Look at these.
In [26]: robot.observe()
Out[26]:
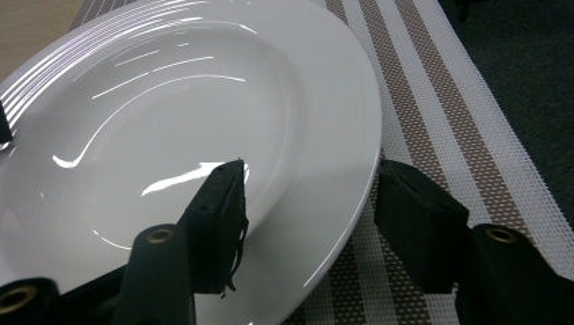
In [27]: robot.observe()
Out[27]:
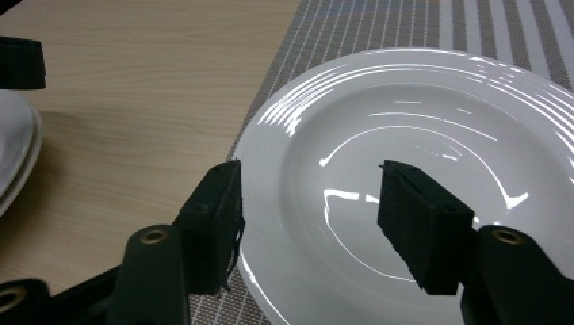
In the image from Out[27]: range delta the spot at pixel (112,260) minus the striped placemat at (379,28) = -9.9 cm.
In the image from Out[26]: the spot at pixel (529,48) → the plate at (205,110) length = 127.8 cm.
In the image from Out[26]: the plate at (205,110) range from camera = 17.0 cm.
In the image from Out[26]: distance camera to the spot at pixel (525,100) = 91.6 cm.
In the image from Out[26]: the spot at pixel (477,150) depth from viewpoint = 13.5 cm.
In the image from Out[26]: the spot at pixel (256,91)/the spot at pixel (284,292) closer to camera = The spot at pixel (284,292).
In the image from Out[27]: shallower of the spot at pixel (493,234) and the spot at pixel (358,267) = The spot at pixel (493,234).
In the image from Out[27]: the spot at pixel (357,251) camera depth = 16.9 cm.
